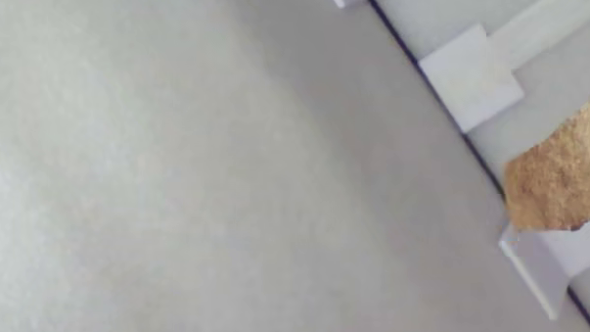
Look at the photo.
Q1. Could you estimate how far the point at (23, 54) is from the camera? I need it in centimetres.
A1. about 46 cm

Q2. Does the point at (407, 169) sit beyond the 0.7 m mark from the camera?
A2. no

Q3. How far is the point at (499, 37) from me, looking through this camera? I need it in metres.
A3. about 0.64 m

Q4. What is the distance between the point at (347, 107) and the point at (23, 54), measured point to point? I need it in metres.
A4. about 0.24 m

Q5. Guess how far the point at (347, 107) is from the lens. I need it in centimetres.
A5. about 56 cm

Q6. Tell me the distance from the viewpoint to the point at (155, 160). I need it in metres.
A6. about 0.47 m

